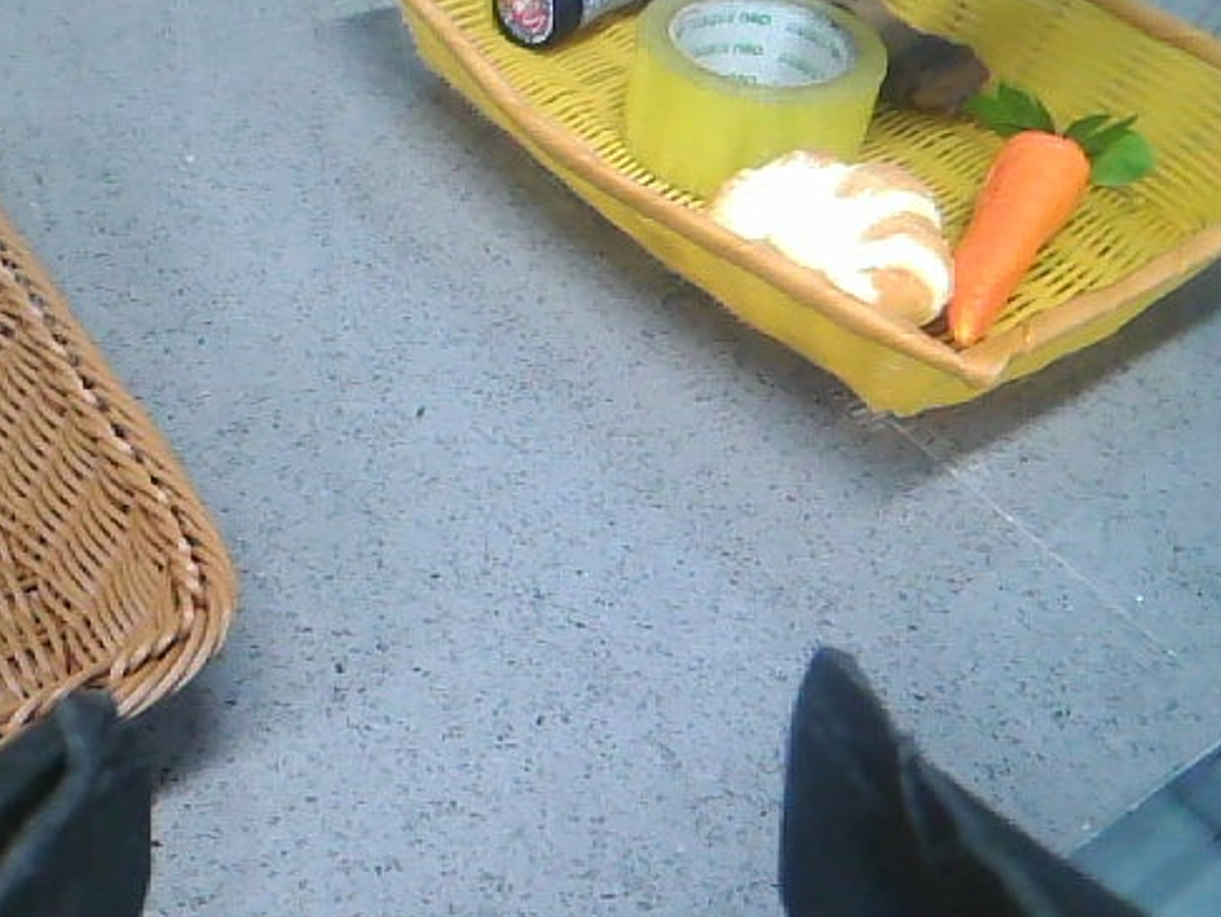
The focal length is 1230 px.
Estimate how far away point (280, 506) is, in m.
0.412
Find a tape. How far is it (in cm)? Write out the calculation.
Pixel: (739, 111)
Endpoints: (629, 91), (875, 91)
Span in the image = 875 - 629 = 246 px
Actual span ≈ 10.4 cm
Distance = focal length * actual span / span in the image = 1230 * 10.4 / 246 = 52.0 cm
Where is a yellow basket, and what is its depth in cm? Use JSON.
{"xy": [1058, 31], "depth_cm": 58.6}
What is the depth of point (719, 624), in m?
0.393
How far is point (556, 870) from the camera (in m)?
0.331
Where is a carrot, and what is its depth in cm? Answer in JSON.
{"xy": [1041, 169], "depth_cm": 50.3}
